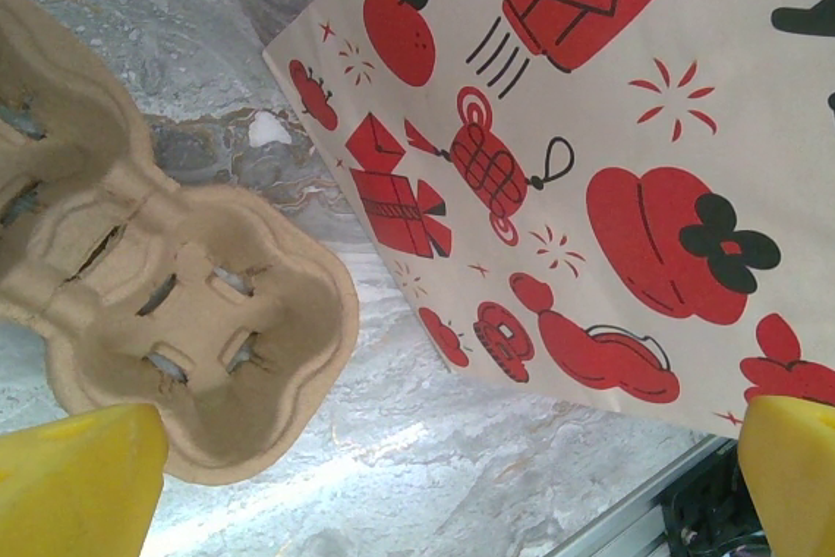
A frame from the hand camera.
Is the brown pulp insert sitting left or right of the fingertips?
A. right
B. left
B
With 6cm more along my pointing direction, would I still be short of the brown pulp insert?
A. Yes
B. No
A
